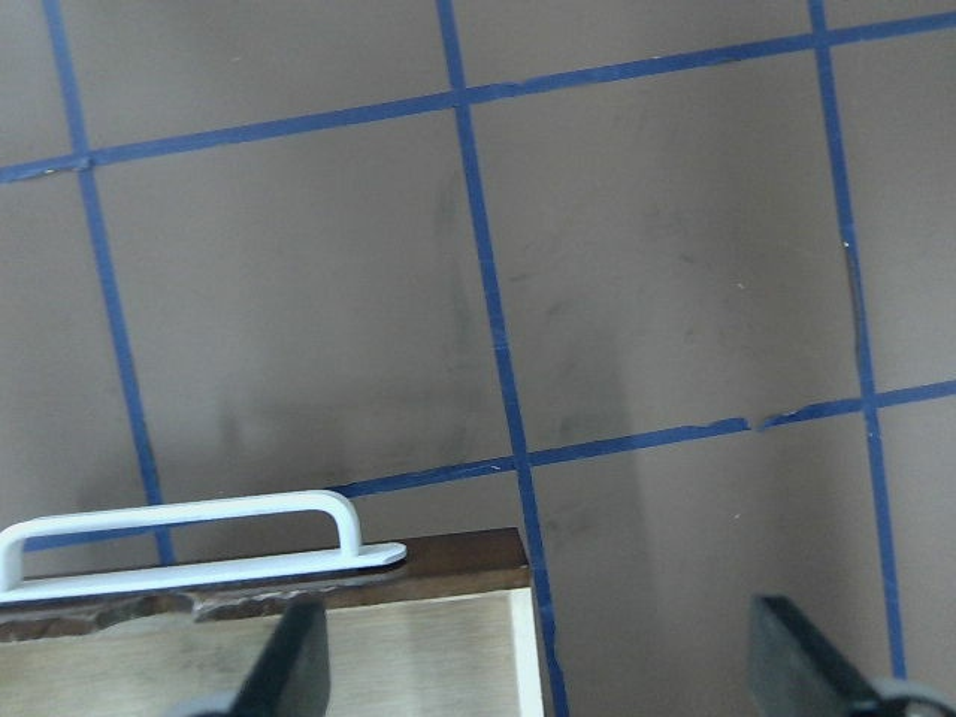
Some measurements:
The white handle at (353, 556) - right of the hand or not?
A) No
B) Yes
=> A)
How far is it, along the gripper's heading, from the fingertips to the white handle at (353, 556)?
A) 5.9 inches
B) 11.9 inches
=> A)
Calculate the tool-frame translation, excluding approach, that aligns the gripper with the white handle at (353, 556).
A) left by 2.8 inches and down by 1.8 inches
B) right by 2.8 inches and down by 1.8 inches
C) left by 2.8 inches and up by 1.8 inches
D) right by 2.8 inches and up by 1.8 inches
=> A)
